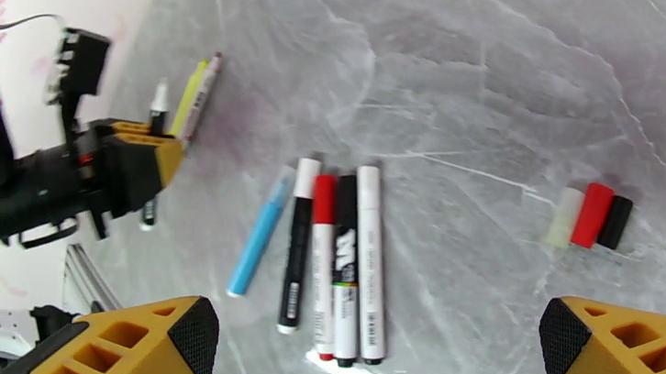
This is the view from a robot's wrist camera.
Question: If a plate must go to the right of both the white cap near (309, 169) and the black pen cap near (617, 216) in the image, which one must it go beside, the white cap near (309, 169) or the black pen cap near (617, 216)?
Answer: the black pen cap

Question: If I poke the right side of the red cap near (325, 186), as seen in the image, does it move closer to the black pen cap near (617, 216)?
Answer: no

